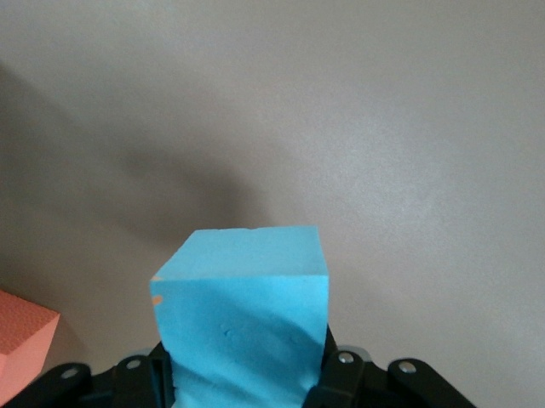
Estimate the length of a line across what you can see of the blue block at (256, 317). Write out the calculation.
Physical size ~ 6.0 cm
Endpoints: (156, 317), (326, 317)
Apparent size = 326 - 156 = 170 px
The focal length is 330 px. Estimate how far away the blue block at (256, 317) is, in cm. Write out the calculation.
Depth = focal length * physical size / apparent size = 330 * 6.0 / 170 = 11.6 cm
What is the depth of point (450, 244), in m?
0.27
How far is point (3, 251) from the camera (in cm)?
27.0
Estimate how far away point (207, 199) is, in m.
0.26
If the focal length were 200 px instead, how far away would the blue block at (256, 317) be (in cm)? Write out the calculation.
Depth = focal length * physical size / apparent size = 200 * 6.0 / 170 = 7.1 cm
